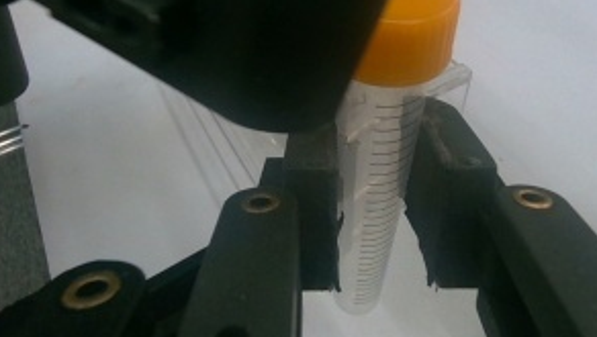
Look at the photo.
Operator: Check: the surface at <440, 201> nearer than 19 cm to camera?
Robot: yes
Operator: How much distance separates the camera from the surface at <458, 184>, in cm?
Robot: 7.4 cm
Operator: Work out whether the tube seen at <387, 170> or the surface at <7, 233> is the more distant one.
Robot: the surface at <7, 233>
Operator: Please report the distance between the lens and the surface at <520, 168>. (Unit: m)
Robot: 0.218 m
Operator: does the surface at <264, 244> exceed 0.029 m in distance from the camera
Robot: yes
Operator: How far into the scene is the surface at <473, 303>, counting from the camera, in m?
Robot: 0.180 m
